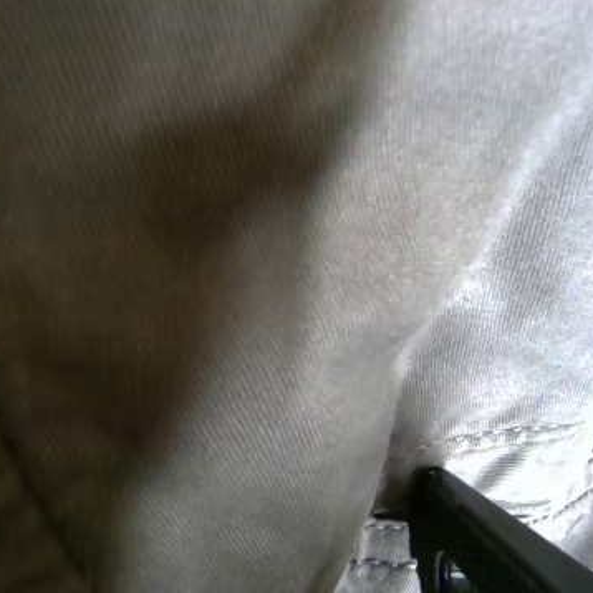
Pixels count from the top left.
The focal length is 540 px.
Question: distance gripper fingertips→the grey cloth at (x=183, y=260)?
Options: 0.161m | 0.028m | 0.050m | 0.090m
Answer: 0.050m

